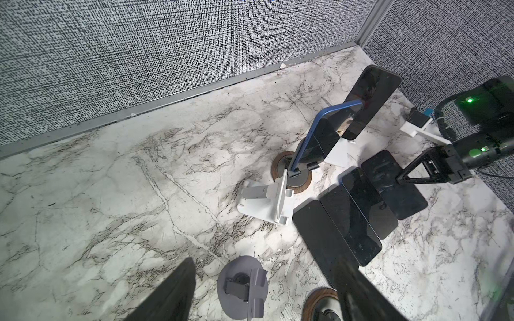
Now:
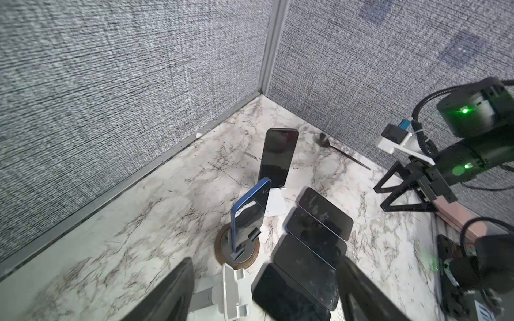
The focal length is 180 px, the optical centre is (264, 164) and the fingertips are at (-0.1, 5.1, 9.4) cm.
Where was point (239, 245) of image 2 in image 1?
[297, 167]
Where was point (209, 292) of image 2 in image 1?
[265, 188]
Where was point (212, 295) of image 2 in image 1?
[267, 191]
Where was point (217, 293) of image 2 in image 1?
[272, 190]
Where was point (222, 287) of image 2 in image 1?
[278, 187]
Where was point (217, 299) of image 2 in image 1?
[271, 195]
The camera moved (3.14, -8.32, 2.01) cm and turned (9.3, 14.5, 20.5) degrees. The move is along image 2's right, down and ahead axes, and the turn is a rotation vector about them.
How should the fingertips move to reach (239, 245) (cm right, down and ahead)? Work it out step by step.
Match in image 1: (297, 167)
Lens distortion: small, but non-square pixels can throw off triangulation
Depth ≈ 31.0 cm
Right of the camera ≈ -4.4 cm
Down from the camera ≈ 13.0 cm
From the fingertips = (right, down, depth) − fingertips = (-4.4, 13.0, 31.0) − (-0.1, 5.1, 9.4) = (-4.3, 7.9, 21.6) cm
Between the fingers? no
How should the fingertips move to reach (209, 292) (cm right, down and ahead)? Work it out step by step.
Match in image 1: (265, 188)
Lens distortion: small, but non-square pixels can throw off triangulation
Depth ≈ 27.0 cm
Right of the camera ≈ -8.3 cm
Down from the camera ≈ 18.0 cm
From the fingertips = (right, down, depth) − fingertips = (-8.3, 18.0, 27.0) − (-0.1, 5.1, 9.4) = (-8.2, 12.9, 17.6) cm
Between the fingers? no
